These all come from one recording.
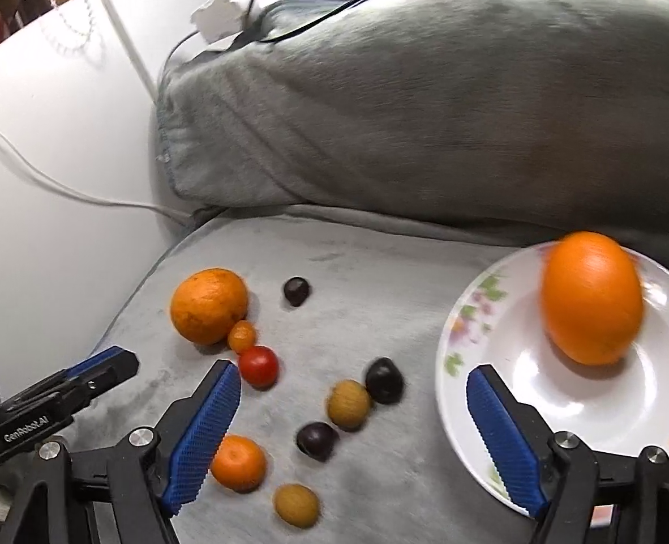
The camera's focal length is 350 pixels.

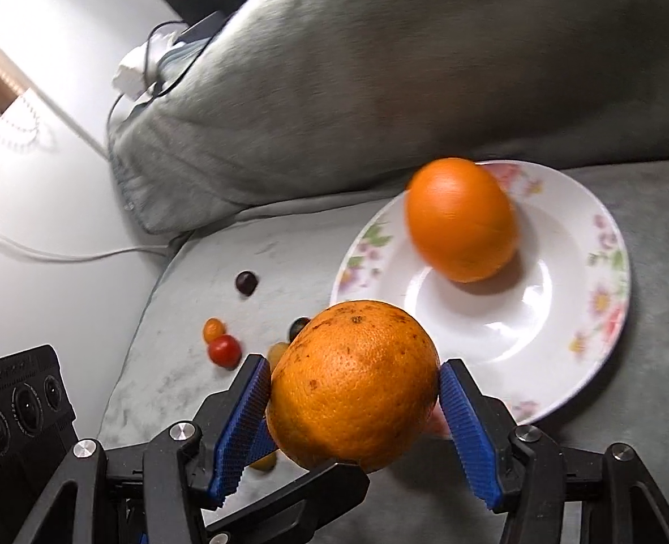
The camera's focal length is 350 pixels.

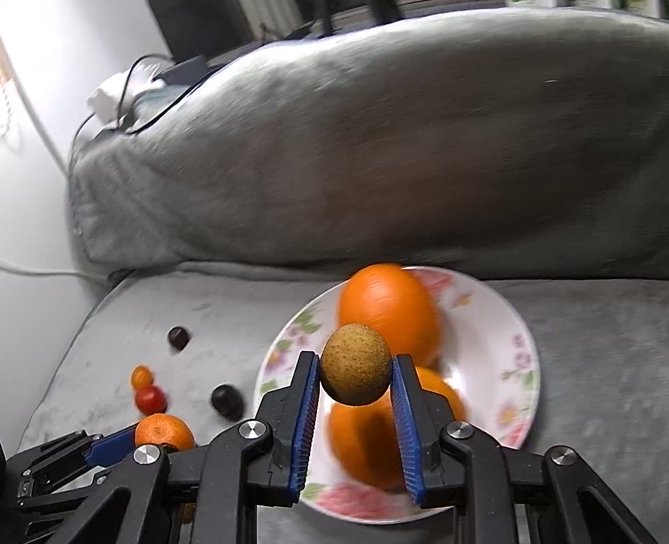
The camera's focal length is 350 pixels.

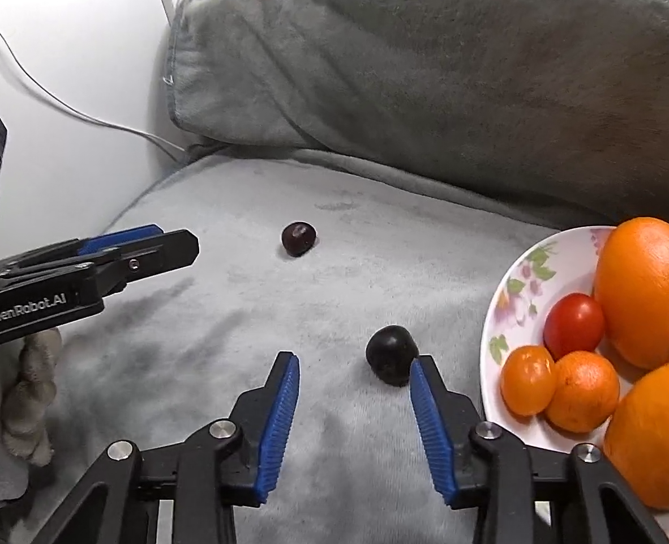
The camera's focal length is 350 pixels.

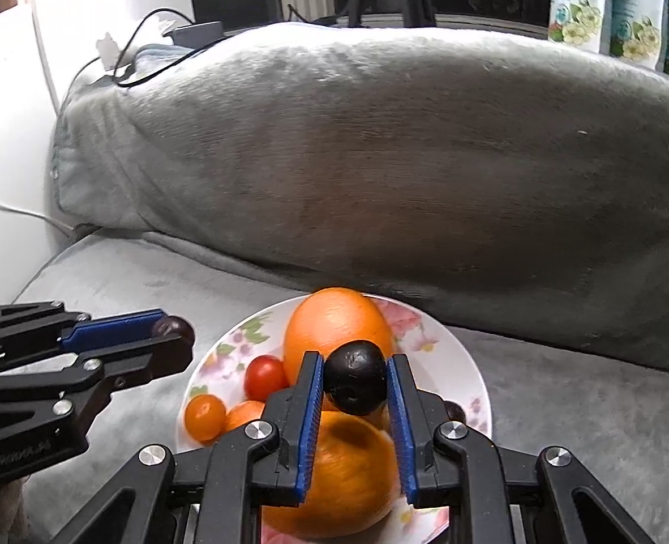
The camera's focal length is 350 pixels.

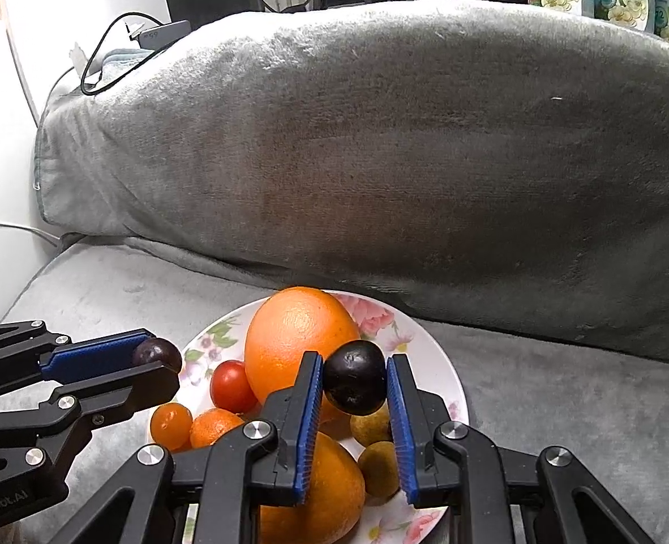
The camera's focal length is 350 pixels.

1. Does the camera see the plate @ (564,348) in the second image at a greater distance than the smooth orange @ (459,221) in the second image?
no
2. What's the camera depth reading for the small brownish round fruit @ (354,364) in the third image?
11.1 cm
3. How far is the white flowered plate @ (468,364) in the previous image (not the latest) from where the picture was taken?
18.7 cm
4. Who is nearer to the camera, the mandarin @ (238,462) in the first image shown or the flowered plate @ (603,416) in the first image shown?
the flowered plate
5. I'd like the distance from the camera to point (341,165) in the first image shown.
29.7 cm
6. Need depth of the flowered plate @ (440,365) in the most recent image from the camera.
17.5 cm
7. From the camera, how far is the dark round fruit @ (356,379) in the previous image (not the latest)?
11.3 cm
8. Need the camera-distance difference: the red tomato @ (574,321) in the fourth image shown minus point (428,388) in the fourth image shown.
3.1 cm
